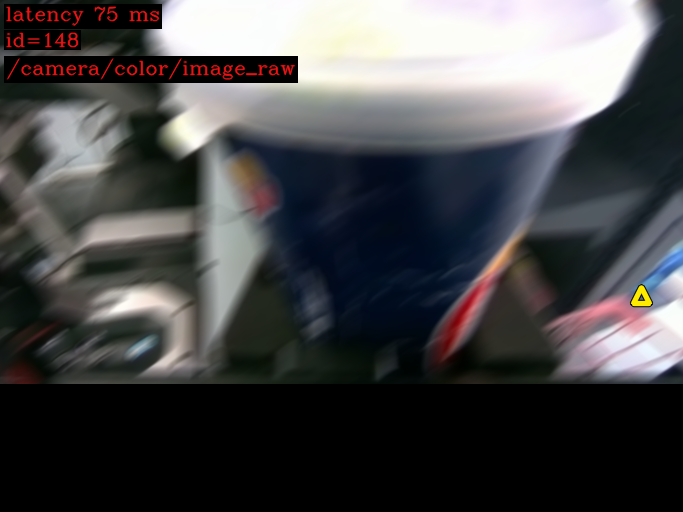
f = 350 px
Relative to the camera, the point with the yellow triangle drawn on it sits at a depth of six hundred thirty-eight millimetres.
